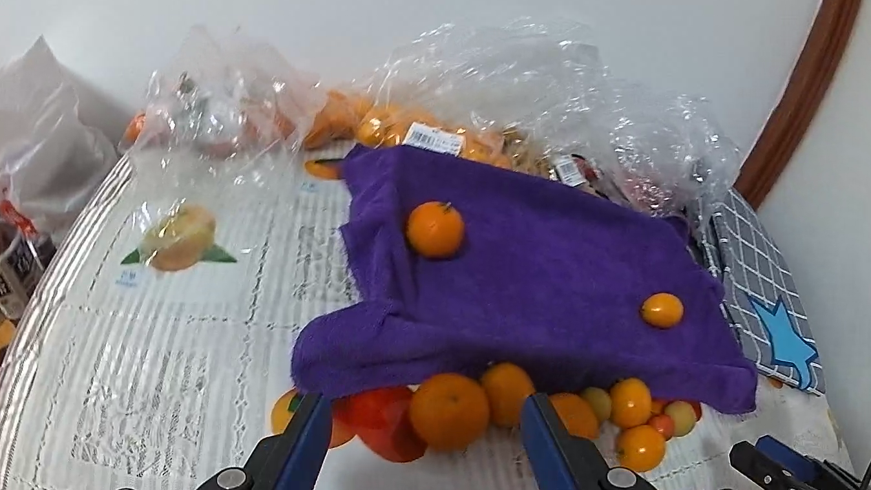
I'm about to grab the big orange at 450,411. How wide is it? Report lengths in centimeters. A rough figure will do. 4 cm
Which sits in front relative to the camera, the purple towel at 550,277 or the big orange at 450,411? The big orange
